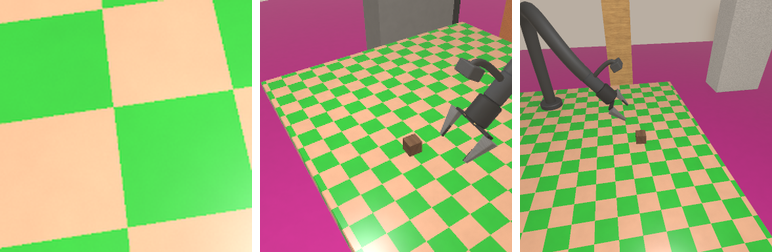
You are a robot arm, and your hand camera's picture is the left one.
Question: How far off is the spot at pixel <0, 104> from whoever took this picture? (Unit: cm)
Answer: The depth is 25.7 cm.

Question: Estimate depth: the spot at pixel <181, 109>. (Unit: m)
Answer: It's 0.248 m away.

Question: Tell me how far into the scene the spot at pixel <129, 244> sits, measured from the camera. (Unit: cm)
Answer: Around 22.7 cm.

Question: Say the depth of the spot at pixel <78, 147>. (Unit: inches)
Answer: Close to 9.7 in.

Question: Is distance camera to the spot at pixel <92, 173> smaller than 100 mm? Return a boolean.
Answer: False

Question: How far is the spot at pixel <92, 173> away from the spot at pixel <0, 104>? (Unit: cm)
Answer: That's roughly 5.2 cm.

